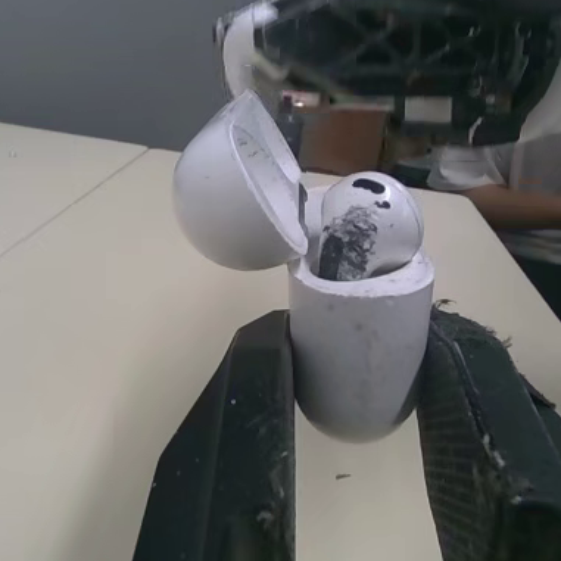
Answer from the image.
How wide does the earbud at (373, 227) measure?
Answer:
0.5 in
